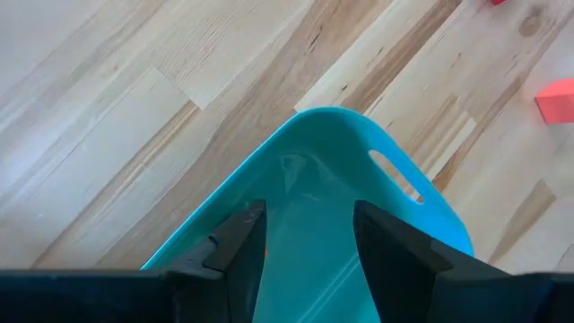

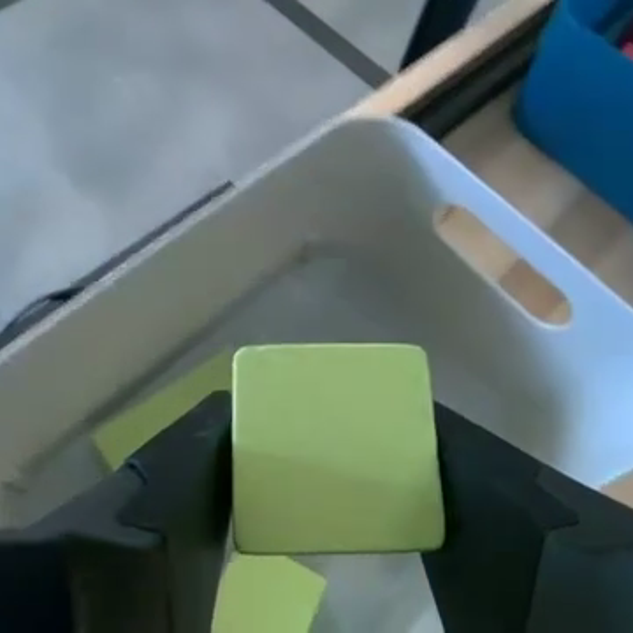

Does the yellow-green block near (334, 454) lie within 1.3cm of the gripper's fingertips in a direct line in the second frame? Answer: no
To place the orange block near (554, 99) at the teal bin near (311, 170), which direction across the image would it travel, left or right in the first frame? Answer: left
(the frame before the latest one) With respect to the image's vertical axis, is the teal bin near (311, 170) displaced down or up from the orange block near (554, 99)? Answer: down
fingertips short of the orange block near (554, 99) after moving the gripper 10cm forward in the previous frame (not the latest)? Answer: yes
